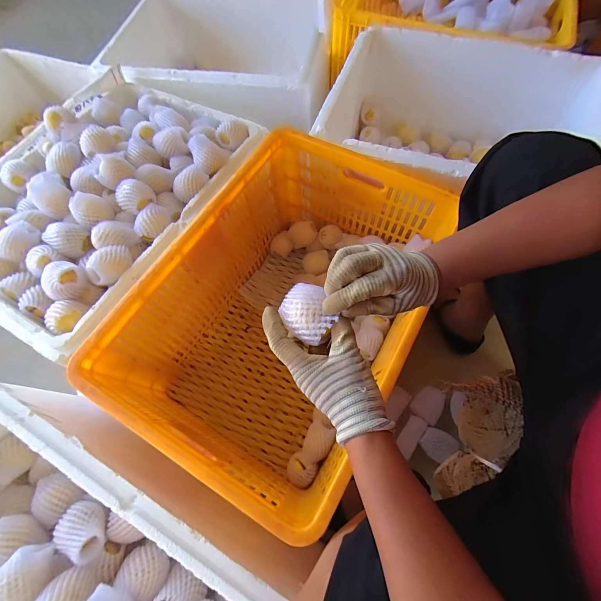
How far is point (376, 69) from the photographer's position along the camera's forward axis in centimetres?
79.4

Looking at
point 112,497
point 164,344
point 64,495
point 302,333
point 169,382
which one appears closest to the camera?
point 302,333

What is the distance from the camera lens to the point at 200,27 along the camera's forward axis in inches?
39.42

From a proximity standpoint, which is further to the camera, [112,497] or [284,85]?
[284,85]

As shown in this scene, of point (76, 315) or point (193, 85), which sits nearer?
point (76, 315)

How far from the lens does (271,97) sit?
2.471 ft

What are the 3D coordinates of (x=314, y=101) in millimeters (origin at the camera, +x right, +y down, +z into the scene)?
(47, -652, 1006)

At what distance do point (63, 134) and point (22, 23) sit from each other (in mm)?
1484

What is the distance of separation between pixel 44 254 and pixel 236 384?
43.6cm

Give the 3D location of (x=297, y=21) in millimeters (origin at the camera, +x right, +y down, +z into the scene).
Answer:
(-9, -847, 930)

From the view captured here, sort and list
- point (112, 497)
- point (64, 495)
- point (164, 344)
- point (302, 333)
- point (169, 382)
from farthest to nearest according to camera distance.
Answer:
point (169, 382)
point (164, 344)
point (64, 495)
point (112, 497)
point (302, 333)

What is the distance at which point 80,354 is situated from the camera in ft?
1.452

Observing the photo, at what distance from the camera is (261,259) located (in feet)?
2.655

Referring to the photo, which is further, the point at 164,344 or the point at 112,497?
the point at 164,344

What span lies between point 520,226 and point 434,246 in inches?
3.32

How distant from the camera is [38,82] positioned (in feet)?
3.166

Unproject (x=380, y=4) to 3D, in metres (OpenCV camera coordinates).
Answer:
(0.247, -0.907, 0.940)

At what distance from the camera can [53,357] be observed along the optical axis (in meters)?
0.456

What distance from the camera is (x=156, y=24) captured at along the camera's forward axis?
0.948 meters

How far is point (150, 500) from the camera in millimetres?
384

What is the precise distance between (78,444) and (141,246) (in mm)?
338

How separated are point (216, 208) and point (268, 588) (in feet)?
1.784

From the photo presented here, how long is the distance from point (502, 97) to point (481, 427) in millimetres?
837
